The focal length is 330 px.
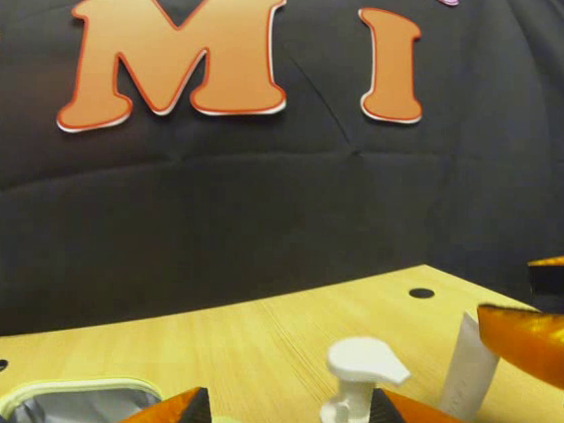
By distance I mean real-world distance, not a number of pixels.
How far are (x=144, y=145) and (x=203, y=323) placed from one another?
0.392 metres

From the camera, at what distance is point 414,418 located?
0.096 meters

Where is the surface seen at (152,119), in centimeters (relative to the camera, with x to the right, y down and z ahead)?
(-22.3, -19.0, 51.3)

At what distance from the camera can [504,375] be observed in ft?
1.107

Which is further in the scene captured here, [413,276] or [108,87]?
[413,276]

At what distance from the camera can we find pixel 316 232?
66.6 centimetres

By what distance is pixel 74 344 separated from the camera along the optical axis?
488 mm

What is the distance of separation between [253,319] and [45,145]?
54.2 centimetres

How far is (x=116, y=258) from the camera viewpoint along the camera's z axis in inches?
21.53

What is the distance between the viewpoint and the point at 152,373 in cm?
41.1

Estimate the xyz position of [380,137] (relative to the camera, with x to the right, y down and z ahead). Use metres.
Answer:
(0.212, -0.190, 0.670)

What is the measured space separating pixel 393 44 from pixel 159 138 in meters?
0.563

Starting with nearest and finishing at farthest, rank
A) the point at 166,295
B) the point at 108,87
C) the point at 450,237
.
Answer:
1. the point at 108,87
2. the point at 166,295
3. the point at 450,237

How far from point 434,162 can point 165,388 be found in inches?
31.02

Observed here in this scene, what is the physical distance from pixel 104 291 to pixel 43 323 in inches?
7.43

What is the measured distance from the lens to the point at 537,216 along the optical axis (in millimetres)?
894

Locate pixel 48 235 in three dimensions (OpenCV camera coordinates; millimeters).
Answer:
(-437, 28, 487)

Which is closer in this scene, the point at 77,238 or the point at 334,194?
the point at 77,238

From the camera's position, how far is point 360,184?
0.676 meters

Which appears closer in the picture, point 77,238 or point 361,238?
point 77,238

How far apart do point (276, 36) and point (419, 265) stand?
71.1 centimetres

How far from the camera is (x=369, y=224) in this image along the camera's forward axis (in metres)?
0.707

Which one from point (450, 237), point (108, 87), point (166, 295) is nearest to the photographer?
point (108, 87)
